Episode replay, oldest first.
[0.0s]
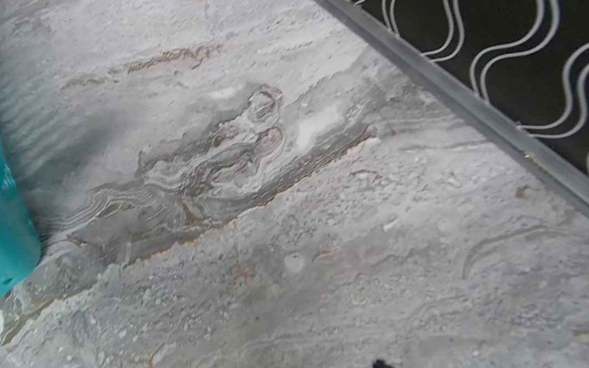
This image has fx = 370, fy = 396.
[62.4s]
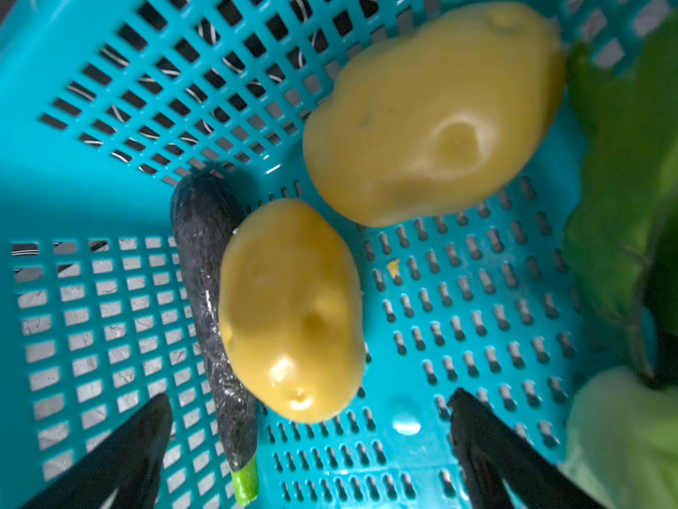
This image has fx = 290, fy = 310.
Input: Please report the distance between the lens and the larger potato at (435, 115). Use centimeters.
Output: 9.0 cm.
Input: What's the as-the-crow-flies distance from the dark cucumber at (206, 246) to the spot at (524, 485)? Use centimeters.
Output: 13.9 cm.
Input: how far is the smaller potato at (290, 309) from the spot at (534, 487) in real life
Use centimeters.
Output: 7.8 cm.
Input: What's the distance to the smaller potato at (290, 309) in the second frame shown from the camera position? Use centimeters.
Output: 10.7 cm.
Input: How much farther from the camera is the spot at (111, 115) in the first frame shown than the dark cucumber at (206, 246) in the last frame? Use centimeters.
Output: 10.1 cm.
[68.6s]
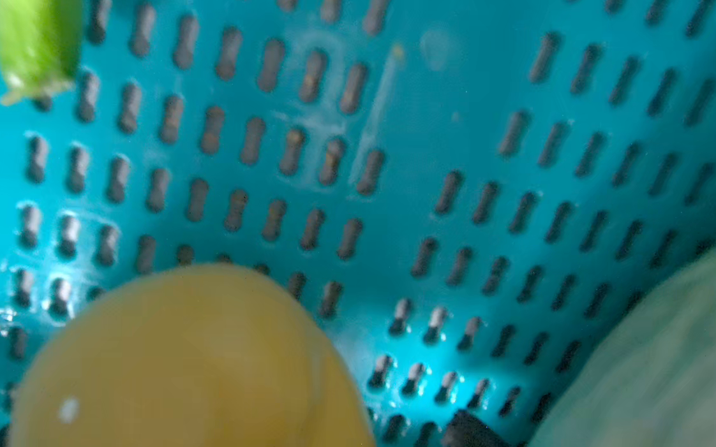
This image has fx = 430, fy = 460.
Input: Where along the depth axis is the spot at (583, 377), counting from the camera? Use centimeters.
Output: 11.4 cm.
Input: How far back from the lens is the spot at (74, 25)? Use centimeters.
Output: 5.7 cm.
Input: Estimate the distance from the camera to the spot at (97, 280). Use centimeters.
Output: 9.1 cm.
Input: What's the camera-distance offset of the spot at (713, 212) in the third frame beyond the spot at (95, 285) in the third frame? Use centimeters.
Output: 3.1 cm.
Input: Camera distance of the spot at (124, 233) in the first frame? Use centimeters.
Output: 20.6 cm.
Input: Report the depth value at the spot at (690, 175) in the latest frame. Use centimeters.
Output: 11.8 cm.
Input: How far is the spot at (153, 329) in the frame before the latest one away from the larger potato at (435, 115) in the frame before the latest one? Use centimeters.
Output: 16.1 cm.
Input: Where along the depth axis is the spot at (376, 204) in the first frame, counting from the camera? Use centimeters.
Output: 22.6 cm.
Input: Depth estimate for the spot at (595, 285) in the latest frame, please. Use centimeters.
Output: 12.3 cm.
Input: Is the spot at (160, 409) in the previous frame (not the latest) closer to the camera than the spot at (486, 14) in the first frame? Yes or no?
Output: Yes.
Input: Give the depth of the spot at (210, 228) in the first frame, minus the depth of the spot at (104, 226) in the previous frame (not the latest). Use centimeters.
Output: 7.5 cm.
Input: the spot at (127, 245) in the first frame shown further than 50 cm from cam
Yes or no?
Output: No.
